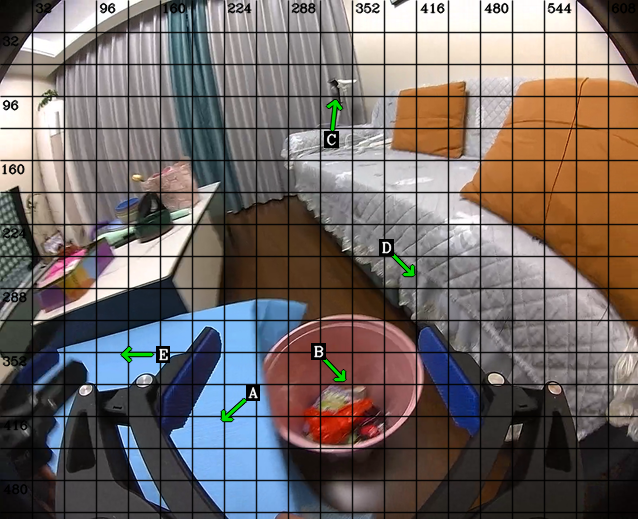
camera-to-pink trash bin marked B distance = 503 millimeters
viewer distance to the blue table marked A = 255 millimeters
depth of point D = 562 millimeters
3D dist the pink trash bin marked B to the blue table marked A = 311 millimeters
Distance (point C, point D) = 2094 millimeters
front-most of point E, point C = point E
